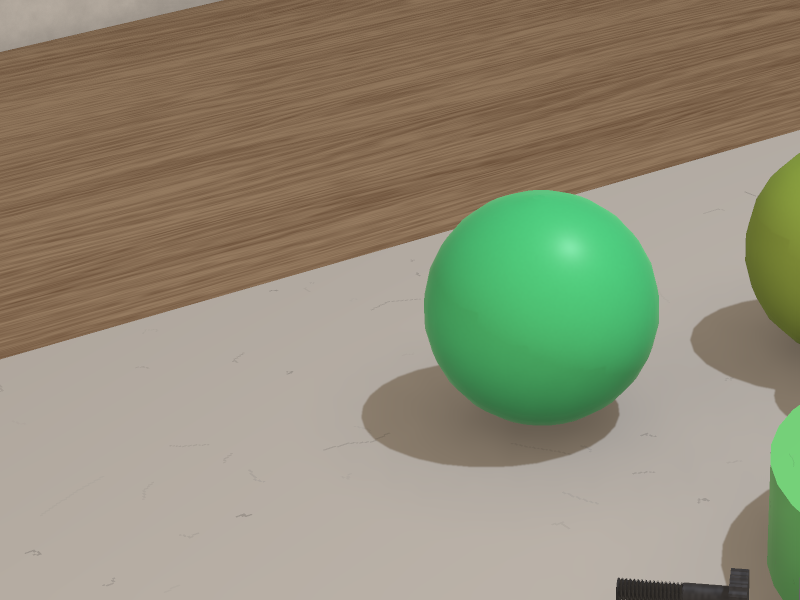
What's the depth of the ball at (x=541, y=307) in this frame? Answer: approximately 438 millimeters
What's the z-distance of point (x=663, y=327) from the camera? Answer: approximately 520 millimeters
How far is the bolt at (x=685, y=589) from the ball at (x=541, y=307)? Answer: approximately 80 millimeters
Tell me how far it is between point (x=634, y=339) and point (x=664, y=239). Answer: approximately 135 millimeters
Need depth of the bolt at (x=685, y=589) from the camera. Answer: approximately 386 millimeters
Point (x=664, y=239) is how far from the camera? Answer: approximately 577 millimeters
How far away does point (x=634, y=339) sit from the point where this was shot? Answer: approximately 448 millimeters
